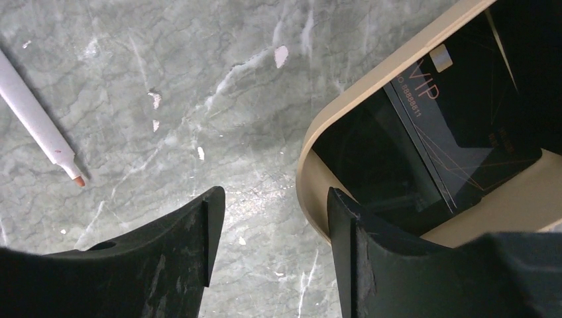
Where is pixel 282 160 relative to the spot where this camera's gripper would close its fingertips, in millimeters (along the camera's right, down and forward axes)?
(4, -17, 25)

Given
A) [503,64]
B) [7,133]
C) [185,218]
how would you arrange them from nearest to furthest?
1. [185,218]
2. [503,64]
3. [7,133]

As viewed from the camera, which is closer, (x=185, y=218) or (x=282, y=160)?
(x=185, y=218)

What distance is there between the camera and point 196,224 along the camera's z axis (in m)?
0.106

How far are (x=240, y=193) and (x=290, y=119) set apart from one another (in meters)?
0.058

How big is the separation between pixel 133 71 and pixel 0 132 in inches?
4.17

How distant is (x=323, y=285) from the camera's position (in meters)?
0.204

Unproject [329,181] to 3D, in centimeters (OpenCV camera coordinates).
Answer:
(2.5, 1.4, 16.6)

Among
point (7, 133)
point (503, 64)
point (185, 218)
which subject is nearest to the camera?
point (185, 218)

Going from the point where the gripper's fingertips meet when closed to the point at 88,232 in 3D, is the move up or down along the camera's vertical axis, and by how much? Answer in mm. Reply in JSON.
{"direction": "down", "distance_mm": 36}

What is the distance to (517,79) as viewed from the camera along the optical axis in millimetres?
147

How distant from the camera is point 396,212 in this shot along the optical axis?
0.581 ft

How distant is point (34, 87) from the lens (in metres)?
0.172

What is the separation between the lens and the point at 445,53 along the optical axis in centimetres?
14.5

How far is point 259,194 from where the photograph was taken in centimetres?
18.3

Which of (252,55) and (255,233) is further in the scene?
(255,233)

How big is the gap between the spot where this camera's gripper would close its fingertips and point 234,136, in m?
0.046

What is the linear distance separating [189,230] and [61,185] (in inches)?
6.15

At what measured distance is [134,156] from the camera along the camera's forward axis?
7.19 inches

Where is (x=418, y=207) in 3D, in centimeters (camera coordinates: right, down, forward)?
(8.1, 3.0, 17.5)

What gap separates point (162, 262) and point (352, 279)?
0.057 m

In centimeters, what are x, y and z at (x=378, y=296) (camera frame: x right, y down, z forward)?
(2.1, 3.2, 6.6)

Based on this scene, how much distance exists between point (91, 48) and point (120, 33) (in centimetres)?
2.0

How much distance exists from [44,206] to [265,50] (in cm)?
19.2

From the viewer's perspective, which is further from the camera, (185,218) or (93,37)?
(93,37)

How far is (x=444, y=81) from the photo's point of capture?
5.89 inches

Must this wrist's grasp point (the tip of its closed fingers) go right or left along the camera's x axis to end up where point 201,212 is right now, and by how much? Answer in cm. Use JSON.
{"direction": "left", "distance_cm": 2.8}
